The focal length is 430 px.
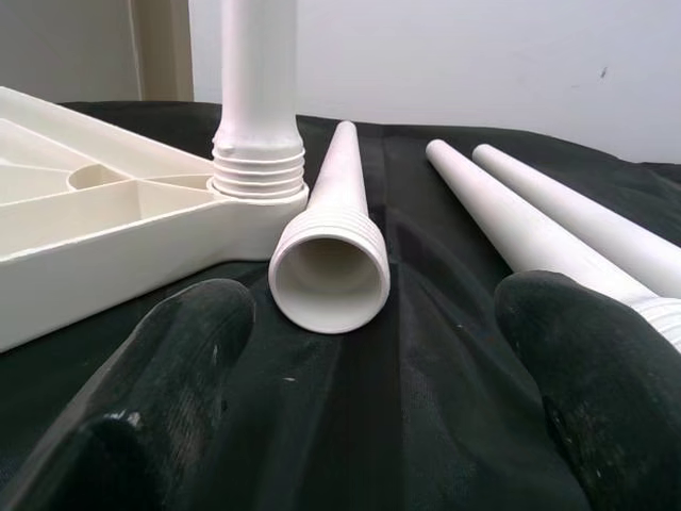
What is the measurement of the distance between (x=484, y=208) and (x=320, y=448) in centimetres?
18.8

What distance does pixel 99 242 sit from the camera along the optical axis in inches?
5.80

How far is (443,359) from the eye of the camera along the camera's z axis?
0.16 metres

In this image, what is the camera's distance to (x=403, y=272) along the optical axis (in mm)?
221

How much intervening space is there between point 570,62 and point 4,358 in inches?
24.43

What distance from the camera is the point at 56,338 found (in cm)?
15.5

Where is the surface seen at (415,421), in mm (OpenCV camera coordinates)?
(23, 53, 132)

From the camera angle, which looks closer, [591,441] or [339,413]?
[591,441]

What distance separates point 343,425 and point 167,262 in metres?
0.10

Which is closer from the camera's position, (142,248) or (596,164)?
(142,248)

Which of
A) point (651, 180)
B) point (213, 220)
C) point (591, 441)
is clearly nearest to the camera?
point (591, 441)

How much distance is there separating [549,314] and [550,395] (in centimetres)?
1.5

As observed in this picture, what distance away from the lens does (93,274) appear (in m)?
0.15

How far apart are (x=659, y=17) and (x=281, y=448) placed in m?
0.65

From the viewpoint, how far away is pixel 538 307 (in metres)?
0.08

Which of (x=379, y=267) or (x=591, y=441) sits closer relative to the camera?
(x=591, y=441)

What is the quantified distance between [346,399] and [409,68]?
0.49m

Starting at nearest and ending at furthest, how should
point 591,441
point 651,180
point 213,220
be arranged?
point 591,441
point 213,220
point 651,180

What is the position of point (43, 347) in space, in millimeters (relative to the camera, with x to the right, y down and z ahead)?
(-104, 34, 150)

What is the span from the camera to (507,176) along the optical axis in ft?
1.15

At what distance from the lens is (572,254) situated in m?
0.18

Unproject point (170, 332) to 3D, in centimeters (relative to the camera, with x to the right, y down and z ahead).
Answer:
(-2.8, 1.3, 7.1)

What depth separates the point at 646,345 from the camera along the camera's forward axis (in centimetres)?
6.5
